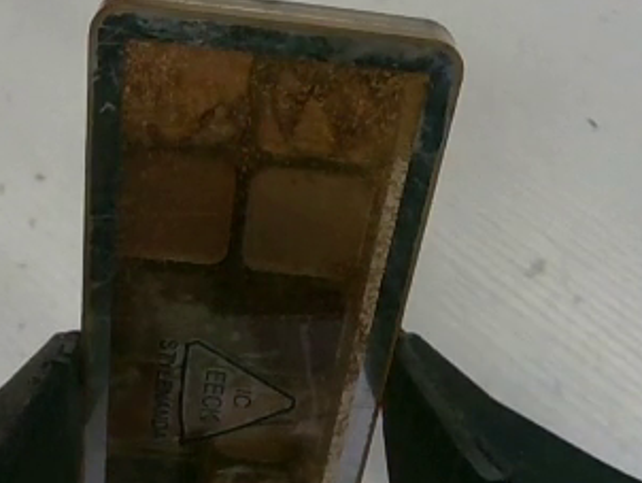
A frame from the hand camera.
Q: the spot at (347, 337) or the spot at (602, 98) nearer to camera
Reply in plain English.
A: The spot at (347, 337) is closer to the camera.
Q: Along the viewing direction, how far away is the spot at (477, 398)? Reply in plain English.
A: The spot at (477, 398) sits about 0.110 metres away.
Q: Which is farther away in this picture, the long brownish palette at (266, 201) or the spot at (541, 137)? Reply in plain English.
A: The spot at (541, 137) is further.
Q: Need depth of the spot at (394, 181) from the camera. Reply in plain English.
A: The depth is 0.123 metres.
